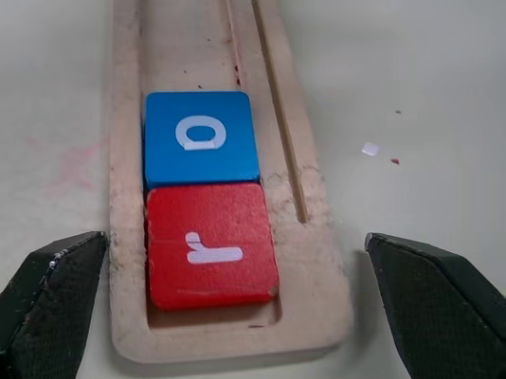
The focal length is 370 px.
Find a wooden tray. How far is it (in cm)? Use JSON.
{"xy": [182, 40], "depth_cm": 12.4}
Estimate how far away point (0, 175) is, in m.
0.11
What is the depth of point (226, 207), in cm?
9.3
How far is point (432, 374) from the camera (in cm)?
7.3
